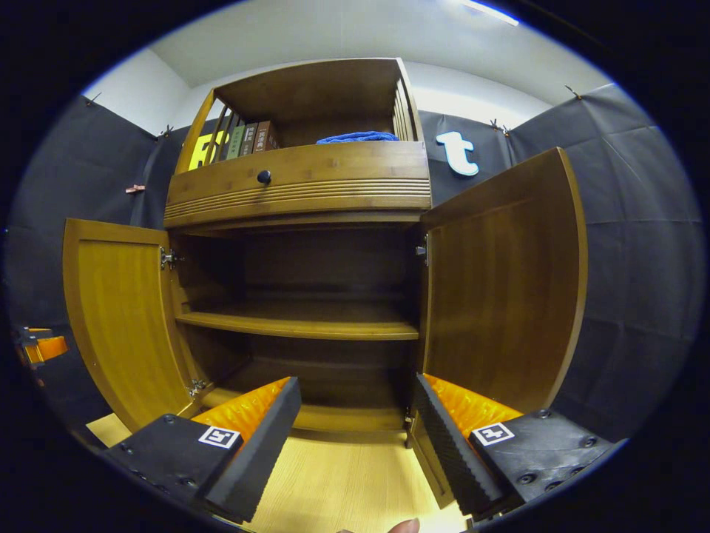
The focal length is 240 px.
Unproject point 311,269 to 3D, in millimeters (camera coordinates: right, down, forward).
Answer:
(-140, 9, 757)

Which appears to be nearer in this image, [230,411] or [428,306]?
[230,411]

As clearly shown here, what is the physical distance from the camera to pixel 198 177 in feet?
1.295

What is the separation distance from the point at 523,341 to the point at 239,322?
1.618 feet

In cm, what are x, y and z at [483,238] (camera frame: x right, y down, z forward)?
(12.7, -3.2, 21.0)

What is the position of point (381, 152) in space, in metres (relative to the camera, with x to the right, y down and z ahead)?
(0.048, -0.232, 0.379)

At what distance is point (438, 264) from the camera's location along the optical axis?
13.43 inches

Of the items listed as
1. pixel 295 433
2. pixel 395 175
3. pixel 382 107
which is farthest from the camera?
pixel 382 107

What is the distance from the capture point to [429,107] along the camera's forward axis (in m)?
0.975

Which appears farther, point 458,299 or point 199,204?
point 199,204

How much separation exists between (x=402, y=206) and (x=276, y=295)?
56.6 cm

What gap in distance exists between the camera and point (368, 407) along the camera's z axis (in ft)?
1.763

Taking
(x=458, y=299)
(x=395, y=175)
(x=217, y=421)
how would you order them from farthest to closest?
(x=395, y=175), (x=458, y=299), (x=217, y=421)

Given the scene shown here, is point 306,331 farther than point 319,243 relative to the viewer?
No

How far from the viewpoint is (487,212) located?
0.195m

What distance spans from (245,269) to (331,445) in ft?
2.252

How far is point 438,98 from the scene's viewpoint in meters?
0.977

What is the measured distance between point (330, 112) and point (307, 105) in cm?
9.6

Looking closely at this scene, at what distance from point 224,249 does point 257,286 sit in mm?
191

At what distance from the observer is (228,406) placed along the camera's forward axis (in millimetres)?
93

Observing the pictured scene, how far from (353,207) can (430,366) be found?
331 mm

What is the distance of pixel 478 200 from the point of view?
0.671 feet

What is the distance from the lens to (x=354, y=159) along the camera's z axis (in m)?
0.380
